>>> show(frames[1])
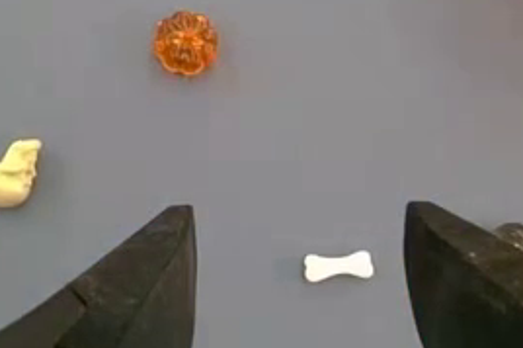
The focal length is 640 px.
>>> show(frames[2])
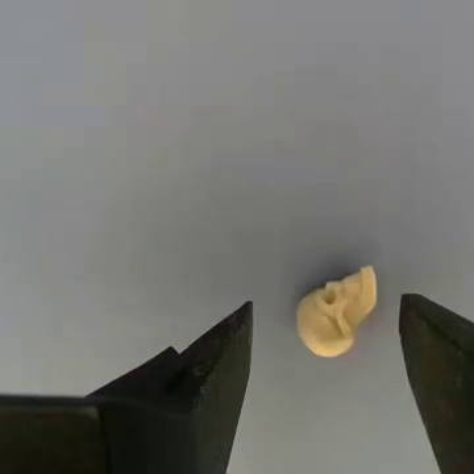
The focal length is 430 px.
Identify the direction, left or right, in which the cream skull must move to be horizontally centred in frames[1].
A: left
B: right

B: right

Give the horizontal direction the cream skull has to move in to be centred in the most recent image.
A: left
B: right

A: left

